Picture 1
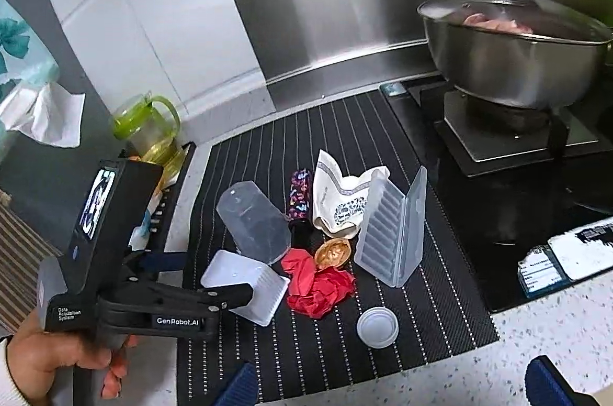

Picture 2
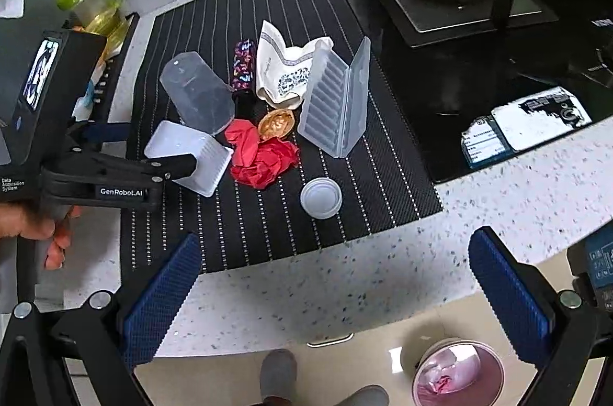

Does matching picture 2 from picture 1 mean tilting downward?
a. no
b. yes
b
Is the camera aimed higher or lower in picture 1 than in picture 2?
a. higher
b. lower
a
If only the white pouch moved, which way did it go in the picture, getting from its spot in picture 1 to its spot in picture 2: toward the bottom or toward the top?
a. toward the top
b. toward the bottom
a
